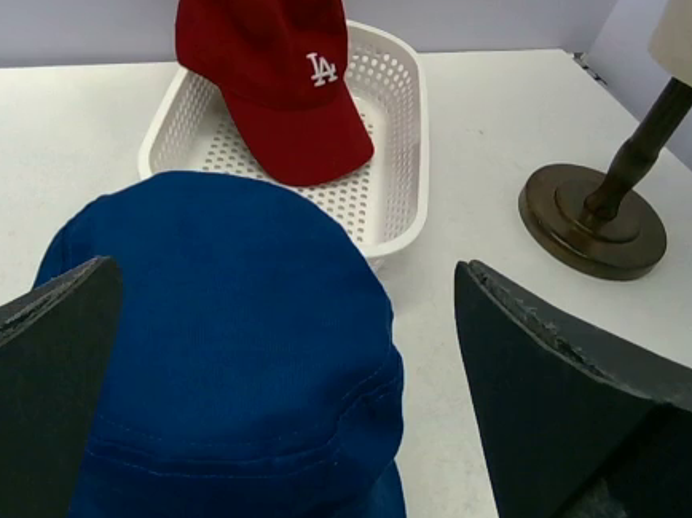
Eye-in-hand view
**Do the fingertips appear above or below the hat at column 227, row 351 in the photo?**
above

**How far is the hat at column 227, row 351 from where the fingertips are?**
~9 centimeters

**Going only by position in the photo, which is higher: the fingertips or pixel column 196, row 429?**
the fingertips

